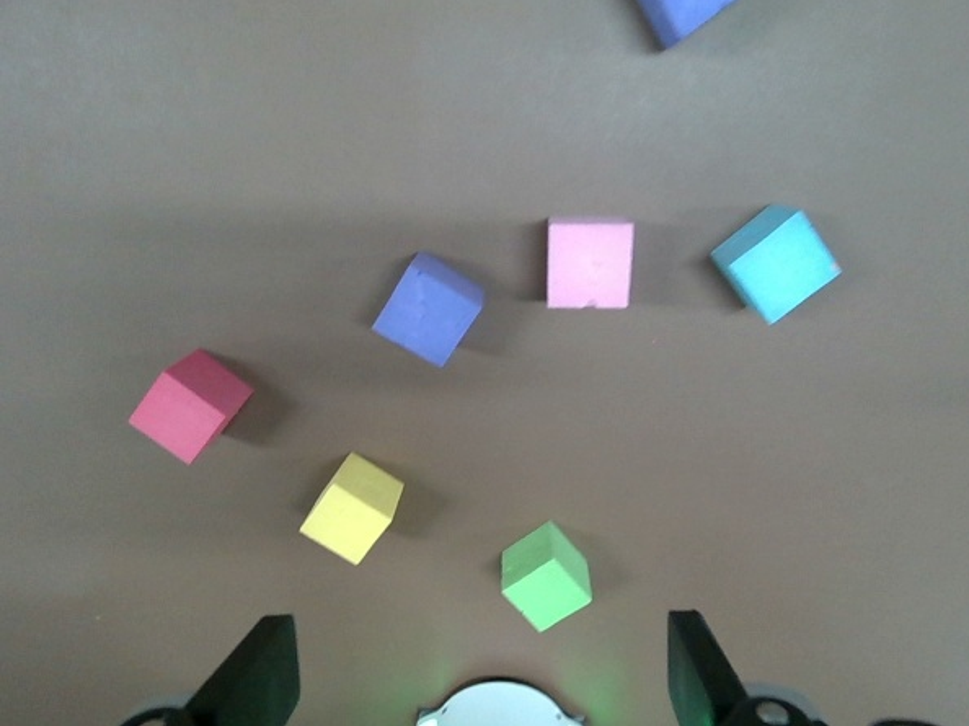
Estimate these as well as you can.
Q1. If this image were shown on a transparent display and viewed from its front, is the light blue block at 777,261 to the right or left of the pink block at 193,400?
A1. right

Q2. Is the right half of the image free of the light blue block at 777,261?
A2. no

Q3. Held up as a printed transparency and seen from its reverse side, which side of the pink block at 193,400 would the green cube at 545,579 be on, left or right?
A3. left

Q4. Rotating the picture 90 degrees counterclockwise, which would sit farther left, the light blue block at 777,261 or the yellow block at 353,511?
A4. the light blue block

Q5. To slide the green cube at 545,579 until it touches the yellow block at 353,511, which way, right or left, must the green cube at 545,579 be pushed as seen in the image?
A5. left

